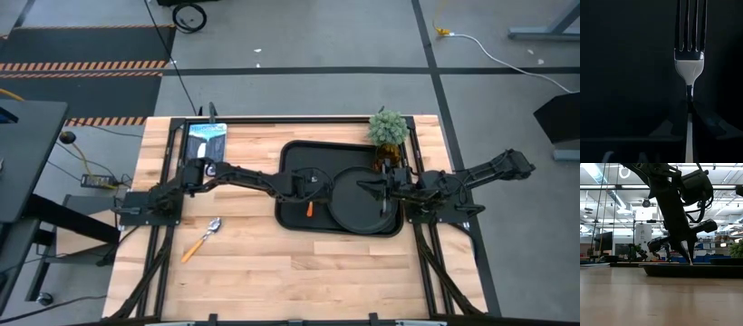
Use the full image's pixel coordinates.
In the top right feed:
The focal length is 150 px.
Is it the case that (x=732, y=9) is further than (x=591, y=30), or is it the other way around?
(x=732, y=9)

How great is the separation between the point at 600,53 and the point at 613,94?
35 millimetres

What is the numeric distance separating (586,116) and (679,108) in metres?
0.07

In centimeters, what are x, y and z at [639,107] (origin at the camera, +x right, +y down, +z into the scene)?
(-1.8, 2.2, 12.6)

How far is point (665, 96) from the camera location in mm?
132

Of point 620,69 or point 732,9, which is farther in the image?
point 732,9

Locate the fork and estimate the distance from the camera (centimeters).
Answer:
(689, 45), 10.7 centimeters

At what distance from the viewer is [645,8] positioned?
13.9 centimetres

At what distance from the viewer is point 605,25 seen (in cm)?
13.0

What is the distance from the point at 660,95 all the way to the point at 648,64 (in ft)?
0.10

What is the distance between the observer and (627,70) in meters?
0.13

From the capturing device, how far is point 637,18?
13.6 cm

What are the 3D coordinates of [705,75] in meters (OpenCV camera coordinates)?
(0.044, -0.006, 0.143)

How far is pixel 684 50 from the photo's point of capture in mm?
106

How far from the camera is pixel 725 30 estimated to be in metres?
0.16

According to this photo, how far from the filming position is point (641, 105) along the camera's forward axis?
0.13 m

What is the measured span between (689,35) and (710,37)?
54 millimetres

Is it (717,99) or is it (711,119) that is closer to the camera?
(711,119)
